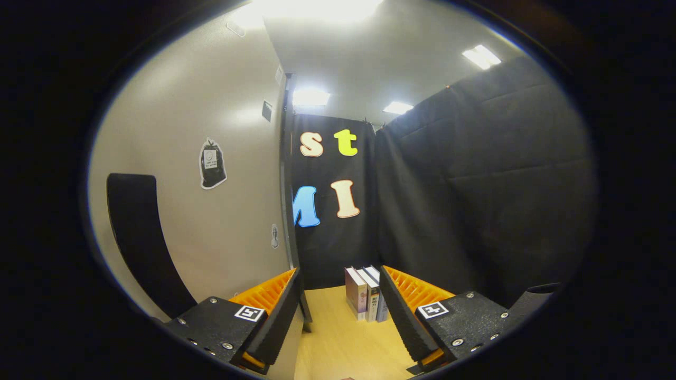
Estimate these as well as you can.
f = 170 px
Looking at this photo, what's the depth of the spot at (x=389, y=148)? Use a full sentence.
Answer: In camera coordinates, the spot at (x=389, y=148) has a depth of 128.8 cm.
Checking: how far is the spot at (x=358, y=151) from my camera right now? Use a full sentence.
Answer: The spot at (x=358, y=151) appears at a camera distance of 146.0 cm.
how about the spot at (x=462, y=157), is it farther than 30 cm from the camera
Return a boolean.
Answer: True
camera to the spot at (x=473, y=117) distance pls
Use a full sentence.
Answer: The range from the camera to the spot at (x=473, y=117) is 54.9 cm.
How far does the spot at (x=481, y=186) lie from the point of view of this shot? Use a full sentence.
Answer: Along the camera's viewing axis, the spot at (x=481, y=186) is 55.7 cm out.
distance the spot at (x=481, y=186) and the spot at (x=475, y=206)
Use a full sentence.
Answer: In the real scene, the spot at (x=481, y=186) and the spot at (x=475, y=206) are separated by 10.7 cm, point to point.
